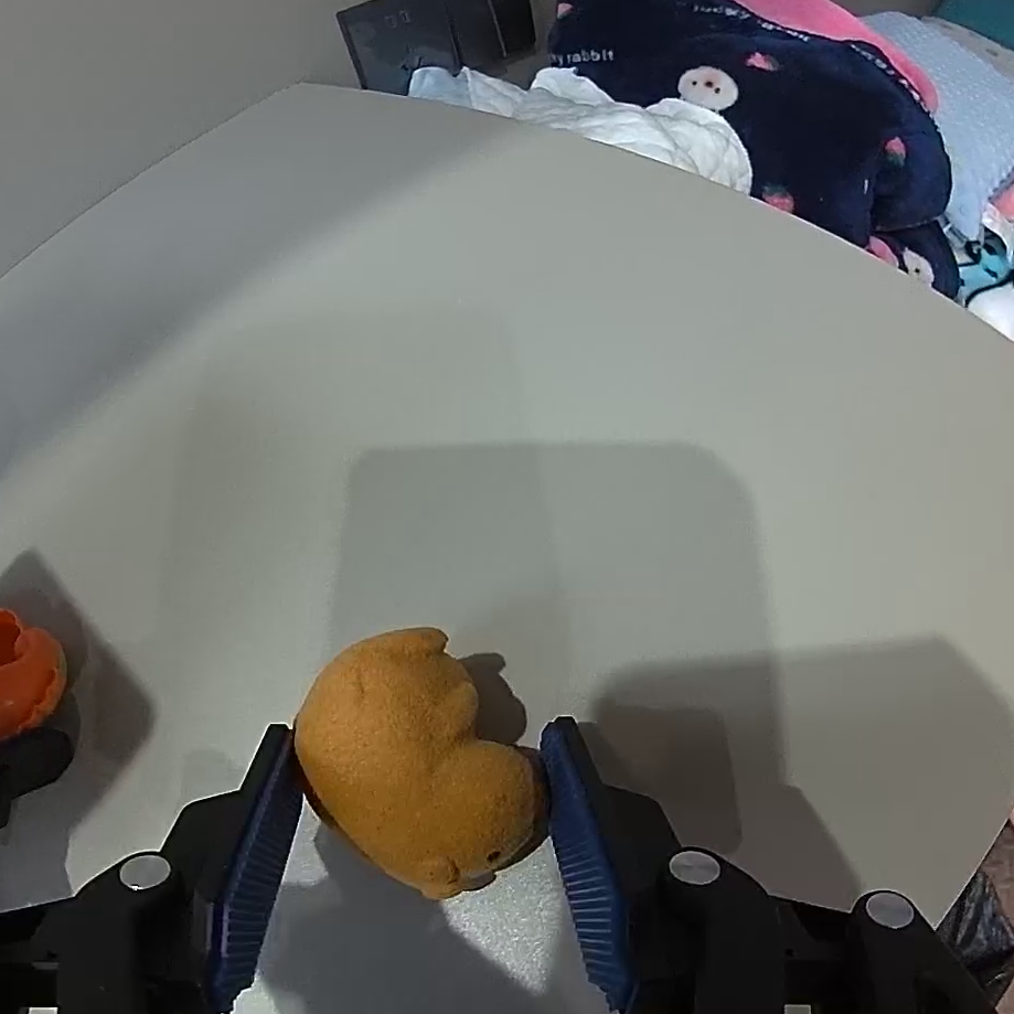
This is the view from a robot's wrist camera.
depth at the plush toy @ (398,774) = 9.7 cm
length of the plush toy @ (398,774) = 4.4 cm
